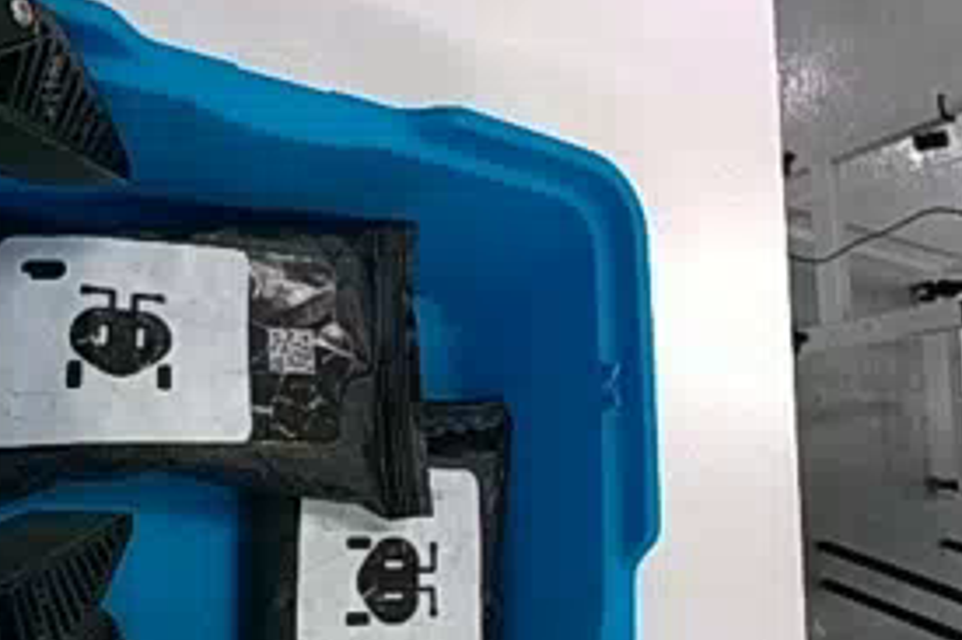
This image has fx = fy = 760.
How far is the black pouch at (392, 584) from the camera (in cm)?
23.3
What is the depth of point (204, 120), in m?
0.19
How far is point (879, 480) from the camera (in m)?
1.69
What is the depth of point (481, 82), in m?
0.31
